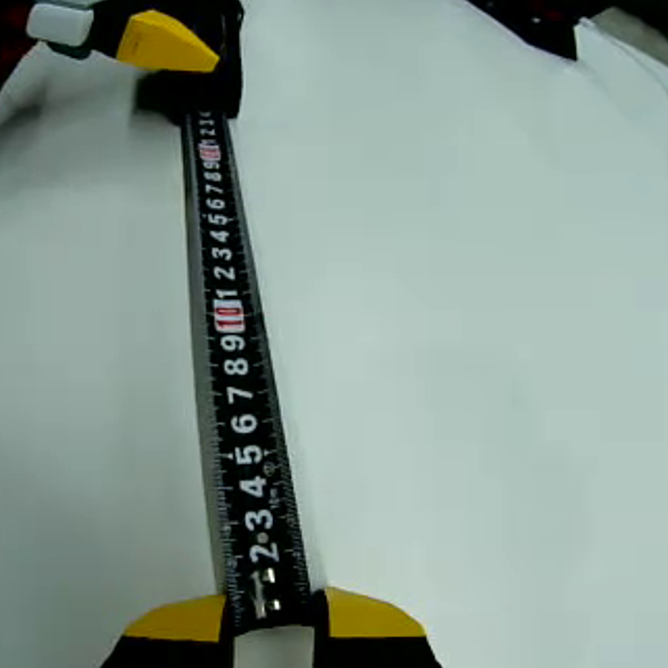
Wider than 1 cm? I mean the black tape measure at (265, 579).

yes

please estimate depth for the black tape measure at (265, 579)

about 4.2 in

